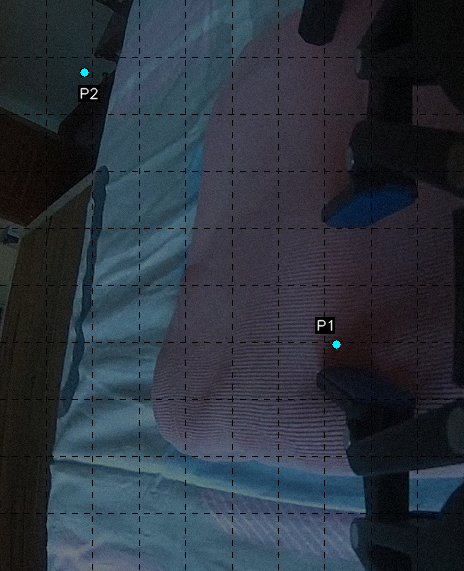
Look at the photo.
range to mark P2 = 2.784 m
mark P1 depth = 0.149 m
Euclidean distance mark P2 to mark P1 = 3.226 m
